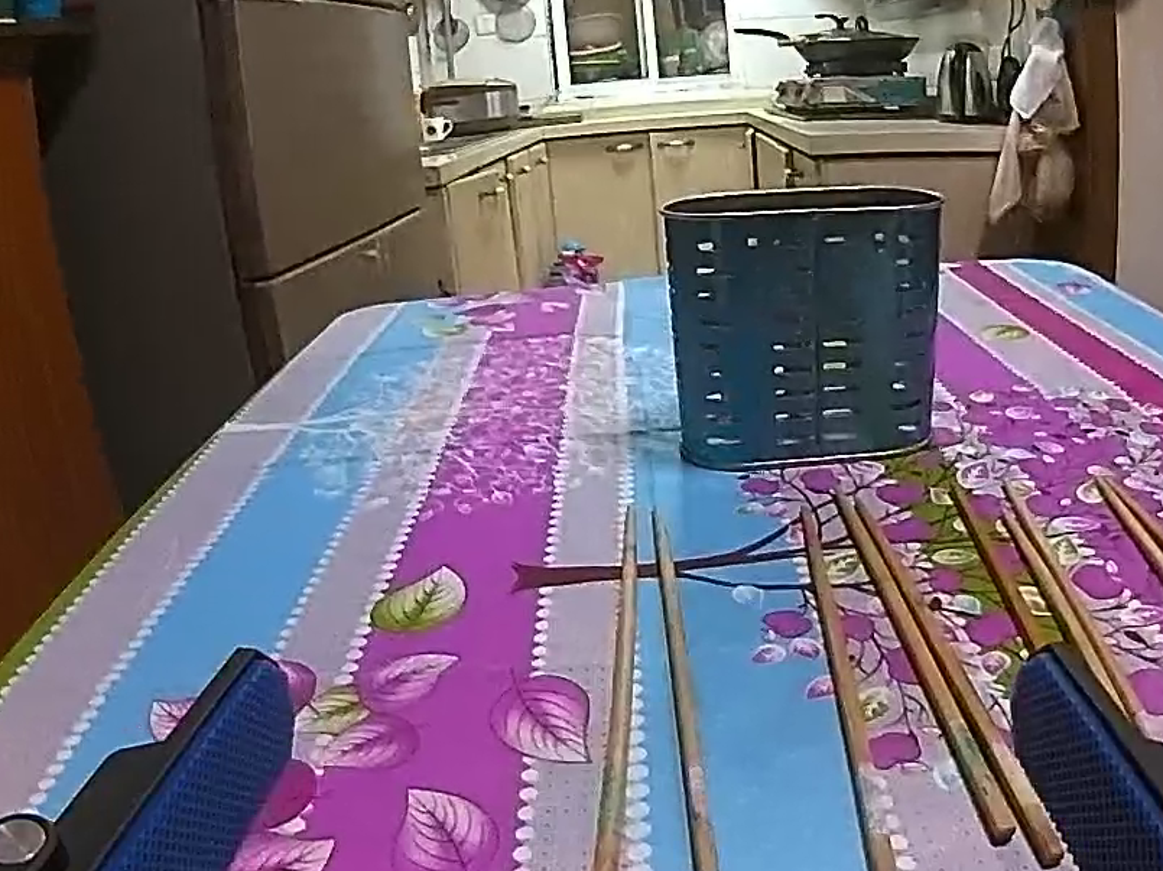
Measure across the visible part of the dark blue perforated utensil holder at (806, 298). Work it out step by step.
Real size ≈ 14.2 cm
Edges: (675, 336), (935, 313)
Size in pixels = √((935 − 675)² + (336 − 313)²) = 261 px
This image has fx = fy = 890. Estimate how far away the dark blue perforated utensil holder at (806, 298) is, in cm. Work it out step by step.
Distance = focal length × real size ÷ size in pixels = 890 × 14.2 ÷ 261 = 48.4 cm
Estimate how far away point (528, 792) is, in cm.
27.4
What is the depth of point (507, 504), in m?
0.469
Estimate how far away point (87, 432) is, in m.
0.958
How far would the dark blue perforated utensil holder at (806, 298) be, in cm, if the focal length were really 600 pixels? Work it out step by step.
Distance = focal length × real size ÷ size in pixels = 600 × 14.2 ÷ 261 = 32.6 cm
